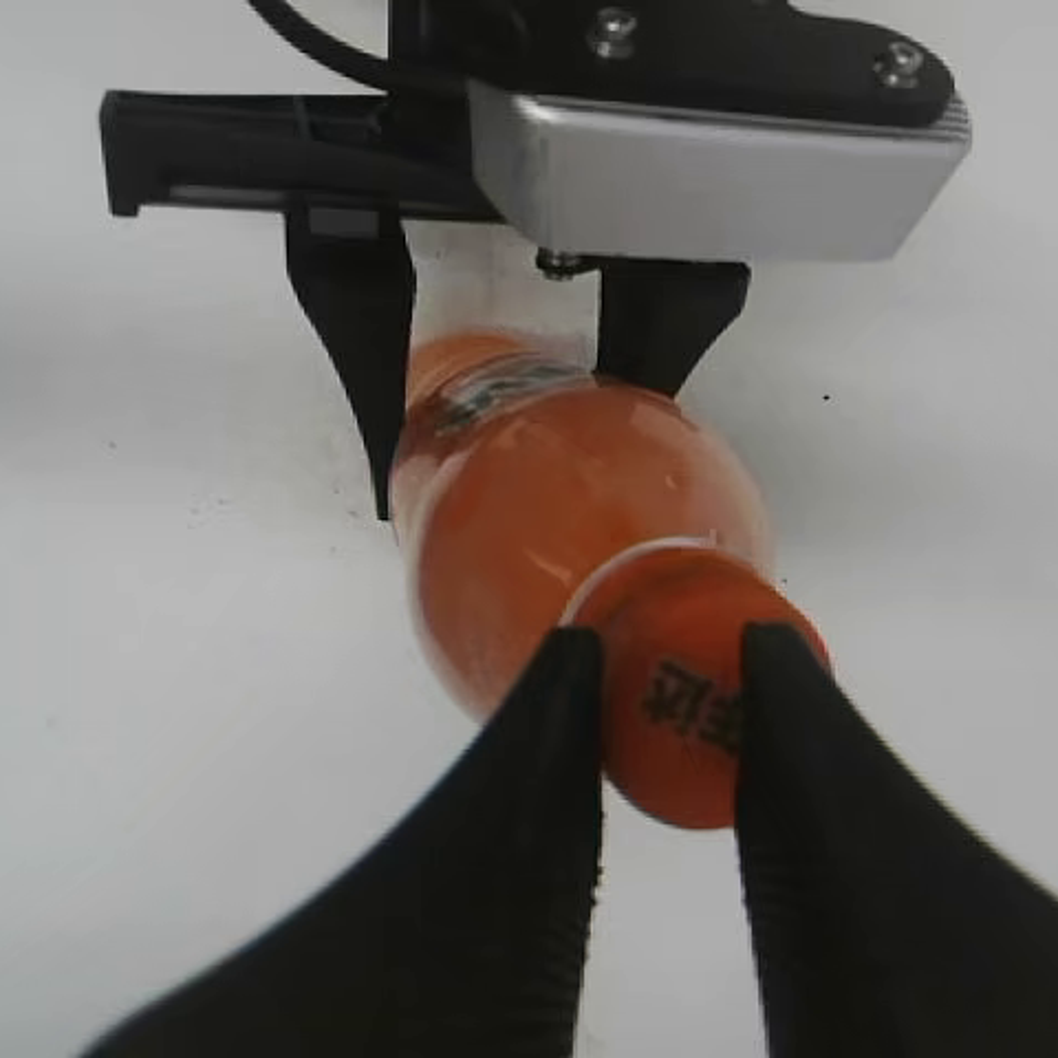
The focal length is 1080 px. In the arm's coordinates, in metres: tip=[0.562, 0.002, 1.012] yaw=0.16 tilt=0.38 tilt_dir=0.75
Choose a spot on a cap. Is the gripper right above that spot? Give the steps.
Cap: pixel (682, 728)
Going straight down, the gripper lands at: (675, 715)
Gap right in the image ≈ -0.003 m
Gap up in the image ≈ 0.002 m
Image right, in the arm's axes = (cos(yaw), sin(yaw)) = (cos(0.16), sin(0.16)) = (0.987, 0.159)
Image up, in the arm's axes = (-sin(yaw), cos(yaw)) = (-0.159, 0.987)
Move = gap right · image right + gap up · image up = -0.003 · (0.987, 0.159) + 0.002 · (-0.159, 0.987) = (-0.003, 0.001) m
Goal = tip + move = (0.562, 0.002) + (-0.003, 0.001) = (0.559, 0.003) m
Length of the move = √((-0.003)² + 0.001²) = 0.003 m
Lined up (within 0.02 m)? 0.003 < 0.02, so yes
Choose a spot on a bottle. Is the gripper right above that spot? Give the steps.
Bottle: pixel (549, 530)
Going straight down, the gripper lands at: (675, 715)
Gap right in the image ≈ -0.008 m
Gap up in the image ≈ 0.014 m
Image right, in the arm's axes = (cos(yaw), sin(yaw)) = (cos(0.16), sin(0.16)) = (0.987, 0.159)
Image up, in the arm's axes = (-sin(yaw), cos(yaw)) = (-0.159, 0.987)
Move = gap right · image right + gap up · image up = -0.008 · (0.987, 0.159) + 0.014 · (-0.159, 0.987) = (-0.010, 0.013) m
Goal = tip + move = (0.562, 0.002) + (-0.010, 0.013) = (0.552, 0.015) m
Length of the move = √((-0.010)² + 0.013²) = 0.016 m
Lined up (within 0.02 m)? 0.016 < 0.02, so yes
